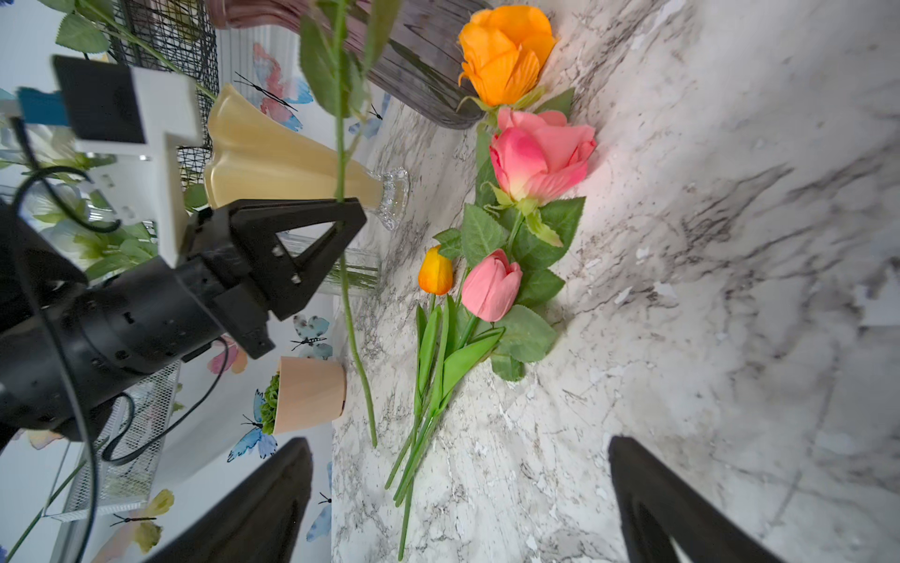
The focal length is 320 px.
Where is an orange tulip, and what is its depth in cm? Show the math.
Location: (435, 270)
Edges: (431, 293), (443, 256)
Apparent size = sqrt((443 - 431)^2 + (293 - 256)^2) = 39 px
True size: about 3.5 cm
Distance from the camera = focal length * true size / apparent size = 320 * 3.5 / 39 = 28.7 cm
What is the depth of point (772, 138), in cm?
12.4
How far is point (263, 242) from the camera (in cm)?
18.2
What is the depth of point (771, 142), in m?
0.125
